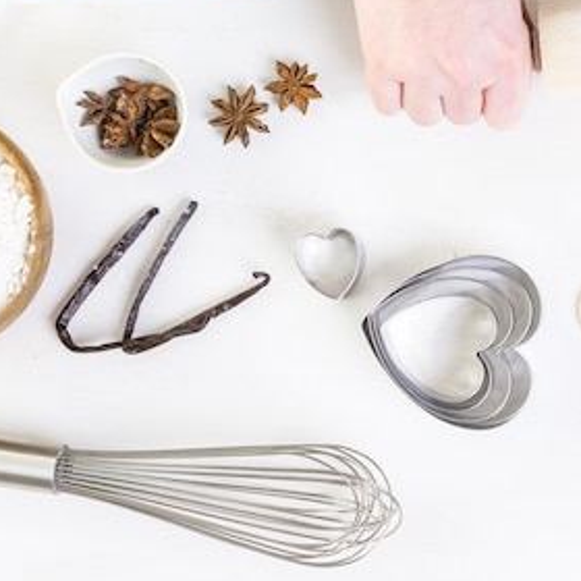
the small white ceramic bowl at (104, 84) est. width = 7cm
